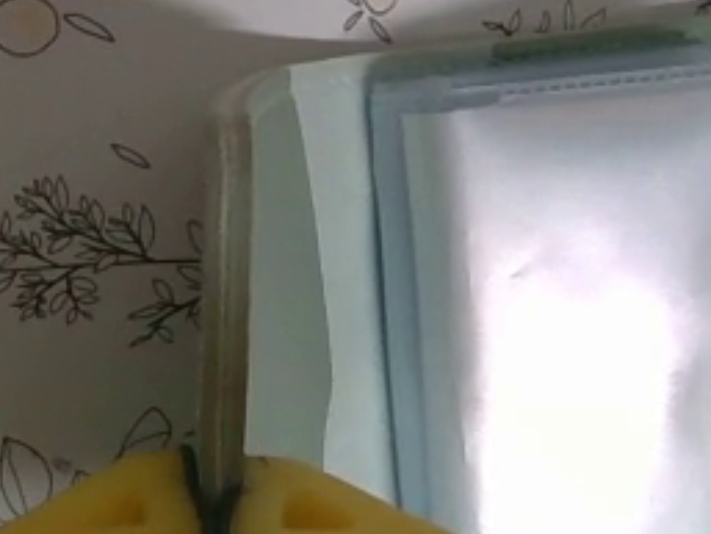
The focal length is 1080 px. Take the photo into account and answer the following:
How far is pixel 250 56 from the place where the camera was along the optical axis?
0.467 feet

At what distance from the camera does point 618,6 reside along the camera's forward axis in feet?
0.59

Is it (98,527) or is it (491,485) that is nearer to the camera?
(98,527)

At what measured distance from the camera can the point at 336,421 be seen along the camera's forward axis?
5.85 inches

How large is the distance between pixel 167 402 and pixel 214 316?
4.6cm

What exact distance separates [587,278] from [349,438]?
38 millimetres

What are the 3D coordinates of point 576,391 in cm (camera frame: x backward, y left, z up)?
(-15.5, -2.9, -1.6)

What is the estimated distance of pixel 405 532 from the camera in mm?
79

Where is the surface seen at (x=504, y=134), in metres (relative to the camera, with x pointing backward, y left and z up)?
(-0.141, -0.019, 0.017)

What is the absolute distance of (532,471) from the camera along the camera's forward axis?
156 mm

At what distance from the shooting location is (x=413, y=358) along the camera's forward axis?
5.81 inches

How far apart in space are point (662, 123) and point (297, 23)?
5.0 centimetres

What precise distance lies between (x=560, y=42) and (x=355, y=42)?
0.03 meters

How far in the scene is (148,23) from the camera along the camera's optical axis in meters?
0.13

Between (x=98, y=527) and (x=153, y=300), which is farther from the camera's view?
(x=153, y=300)

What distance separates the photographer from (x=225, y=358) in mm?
98

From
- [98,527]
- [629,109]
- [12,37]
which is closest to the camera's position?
[98,527]

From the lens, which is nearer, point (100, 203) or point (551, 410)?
point (100, 203)

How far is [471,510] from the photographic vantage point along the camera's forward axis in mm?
155

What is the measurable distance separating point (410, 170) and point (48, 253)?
0.153 ft

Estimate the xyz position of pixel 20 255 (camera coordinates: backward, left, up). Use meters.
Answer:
(-0.129, 0.041, 0.001)

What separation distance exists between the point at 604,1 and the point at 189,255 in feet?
0.27

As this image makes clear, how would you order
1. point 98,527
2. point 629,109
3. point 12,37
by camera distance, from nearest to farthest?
point 98,527 < point 12,37 < point 629,109
